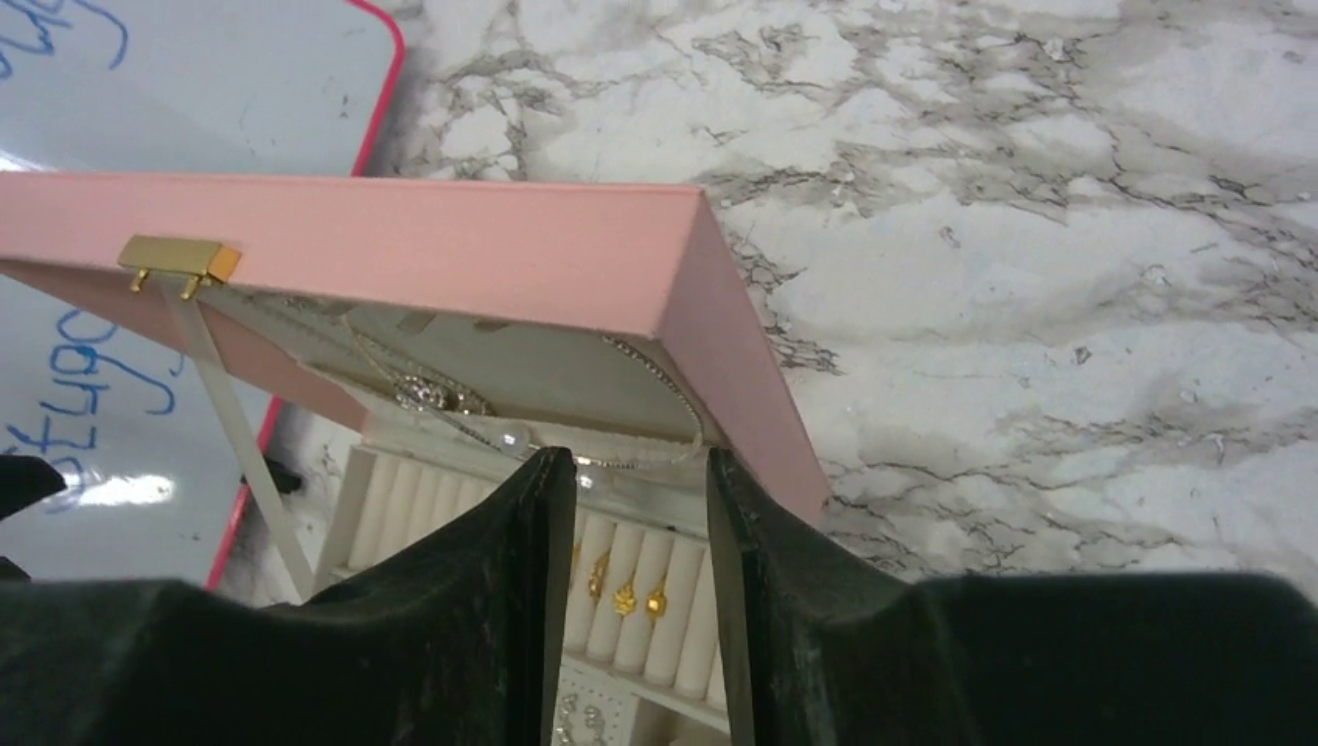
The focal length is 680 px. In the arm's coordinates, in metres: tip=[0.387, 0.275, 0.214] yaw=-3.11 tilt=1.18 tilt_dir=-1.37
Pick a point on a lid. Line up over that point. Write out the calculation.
Lid: pixel (541, 294)
Going straight down, the gripper lands at: (807, 516)
Error right in the image ≈ 0.006 m (measured in the arm's xy plane; from this camera angle, the point appears left of the landing spot)
Error up in the image ≈ 0.020 m
Image right, in the arm's axes = (cos(yaw), sin(yaw)) = (cos(-3.11), sin(-3.11)) = (-1.000, -0.032)
Image up, in the arm's axes = (-sin(yaw), cos(yaw)) = (0.032, -1.000)
Move = error right × image right + error up × image up = 0.006 × (-1.000, -0.032) + 0.020 × (0.032, -1.000) = (-0.005, -0.020) m
Goal = tip + move = (0.387, 0.275) + (-0.005, -0.020) = (0.382, 0.255) m
Length of the move = √((-0.005)² + (-0.020)²) = 0.021 m
Already lined up (within 0.02 m)? 0.021 ≥ 0.02, so no
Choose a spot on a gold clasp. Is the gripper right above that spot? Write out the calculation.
Gold clasp: pixel (204, 260)
Going straight down, the gripper lands at: (807, 516)
Error right in the image ≈ -0.076 m
Error up in the image ≈ 0.039 m
Image right, in the arm's axes = (cos(yaw), sin(yaw)) = (cos(-3.11), sin(-3.11)) = (-1.000, -0.032)
Image up, in the arm's axes = (-sin(yaw), cos(yaw)) = (0.032, -1.000)
Move = error right × image right + error up × image up = -0.076 × (-1.000, -0.032) + 0.039 × (0.032, -1.000) = (0.077, -0.037) m
Goal = tip + move = (0.387, 0.275) + (0.077, -0.037) = (0.464, 0.238) m
Length of the move = √(0.077² + (-0.037)²) = 0.085 m
Lined up (within 0.02 m)? 0.085 ≥ 0.02, so no
